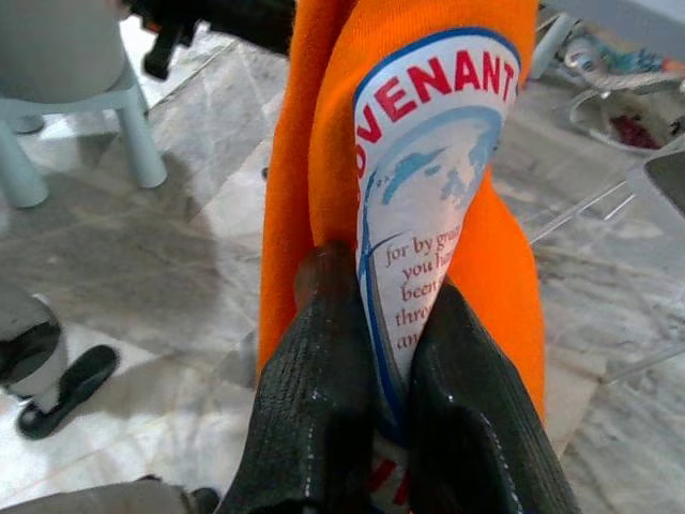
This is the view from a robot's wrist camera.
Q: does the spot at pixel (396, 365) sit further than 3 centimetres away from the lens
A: yes
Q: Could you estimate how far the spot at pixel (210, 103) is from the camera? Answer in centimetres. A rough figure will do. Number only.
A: 122
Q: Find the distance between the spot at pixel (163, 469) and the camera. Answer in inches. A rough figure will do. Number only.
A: 31
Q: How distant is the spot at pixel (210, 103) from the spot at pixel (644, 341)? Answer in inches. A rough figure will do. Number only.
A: 53
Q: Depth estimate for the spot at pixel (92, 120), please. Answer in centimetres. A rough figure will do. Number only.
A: 110
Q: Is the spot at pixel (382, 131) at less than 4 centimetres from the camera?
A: no
